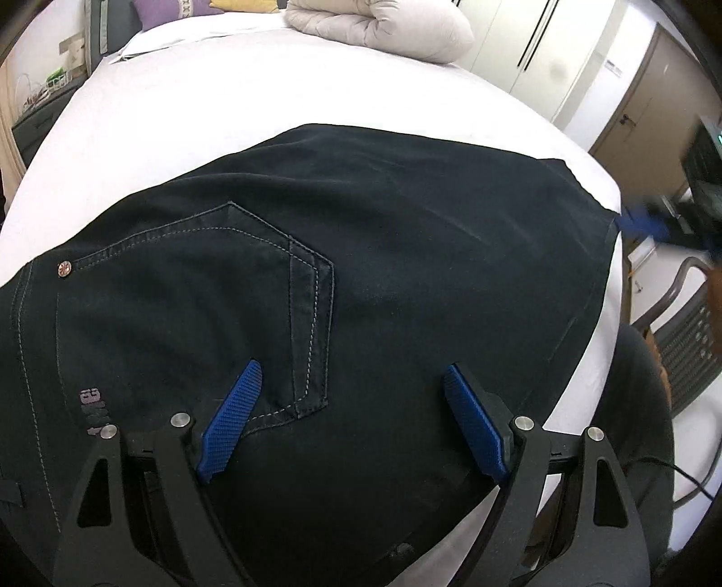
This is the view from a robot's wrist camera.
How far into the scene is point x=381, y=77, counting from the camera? 0.467 metres
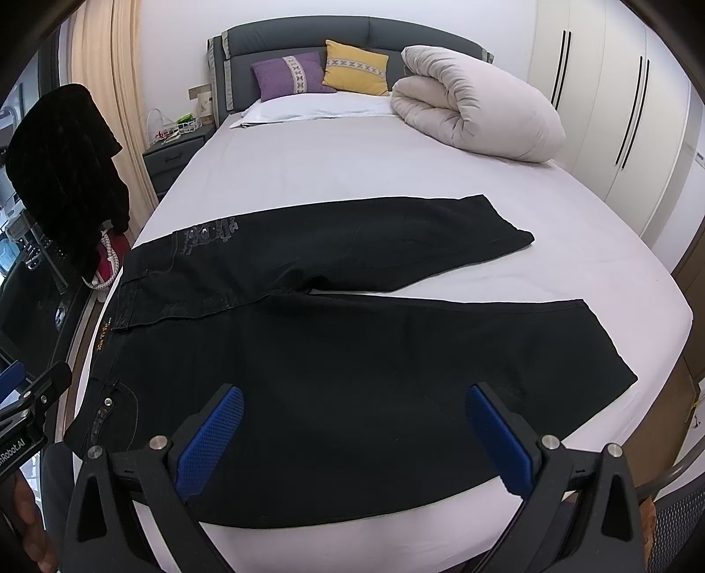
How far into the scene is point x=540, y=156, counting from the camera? 0.954 metres
